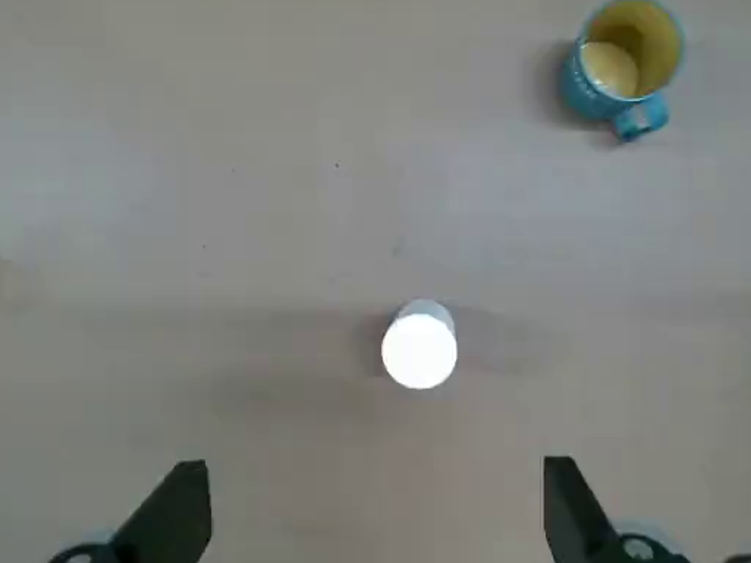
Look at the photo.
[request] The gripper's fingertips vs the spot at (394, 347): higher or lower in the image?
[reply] The gripper's fingertips are lower in the image.
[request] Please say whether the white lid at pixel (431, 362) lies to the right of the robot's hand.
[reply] yes
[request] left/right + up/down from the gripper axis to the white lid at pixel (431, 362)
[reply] It's 0.9 in to the right and 2.1 in down.
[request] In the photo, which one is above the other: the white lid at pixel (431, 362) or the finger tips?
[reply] In the photo, the white lid at pixel (431, 362) is above the finger tips.
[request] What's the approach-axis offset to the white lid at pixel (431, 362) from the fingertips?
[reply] Around 10.7 in to go.
